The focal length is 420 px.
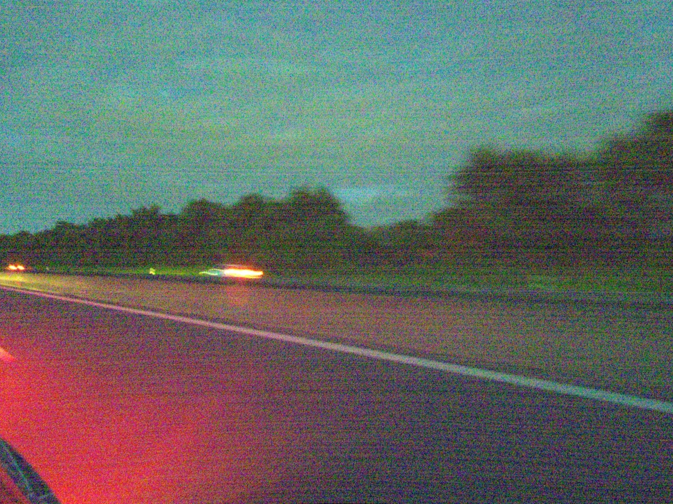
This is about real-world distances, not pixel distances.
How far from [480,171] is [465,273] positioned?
289 inches

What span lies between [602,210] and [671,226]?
177 inches

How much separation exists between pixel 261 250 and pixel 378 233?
1656cm

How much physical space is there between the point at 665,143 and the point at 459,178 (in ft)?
43.0

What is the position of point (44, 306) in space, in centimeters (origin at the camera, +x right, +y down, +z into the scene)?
(-967, 175, 1412)

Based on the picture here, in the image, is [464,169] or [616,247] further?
[464,169]

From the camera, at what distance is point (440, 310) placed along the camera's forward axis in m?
6.34

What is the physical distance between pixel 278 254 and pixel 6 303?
1206 inches

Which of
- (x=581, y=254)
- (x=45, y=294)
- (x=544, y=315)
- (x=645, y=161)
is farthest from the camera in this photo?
(x=581, y=254)

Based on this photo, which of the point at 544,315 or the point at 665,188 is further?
the point at 665,188

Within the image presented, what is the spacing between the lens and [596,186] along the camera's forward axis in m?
25.2

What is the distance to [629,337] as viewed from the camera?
4.72 m

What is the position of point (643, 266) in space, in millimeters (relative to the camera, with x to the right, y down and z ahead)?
(18150, 818, 24459)

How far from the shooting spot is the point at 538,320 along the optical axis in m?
5.39

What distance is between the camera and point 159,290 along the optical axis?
12.6m

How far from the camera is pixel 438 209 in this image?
33747 millimetres

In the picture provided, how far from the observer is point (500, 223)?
29341mm

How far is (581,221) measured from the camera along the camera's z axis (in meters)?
26.8

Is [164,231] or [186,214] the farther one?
[164,231]

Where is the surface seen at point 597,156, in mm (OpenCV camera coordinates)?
(16282, -5828, 25817)

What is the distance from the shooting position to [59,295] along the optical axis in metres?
18.5

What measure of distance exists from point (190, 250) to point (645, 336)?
205 feet

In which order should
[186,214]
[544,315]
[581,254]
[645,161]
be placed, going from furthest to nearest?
[186,214]
[581,254]
[645,161]
[544,315]
